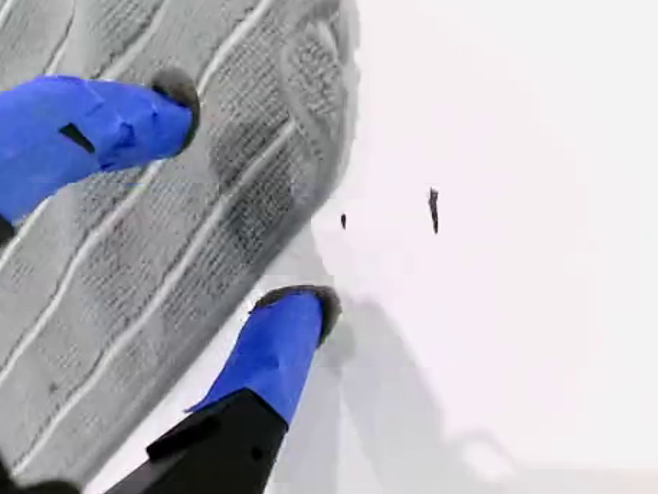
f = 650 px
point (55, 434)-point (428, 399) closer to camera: Point (428, 399)
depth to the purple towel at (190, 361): Not in view
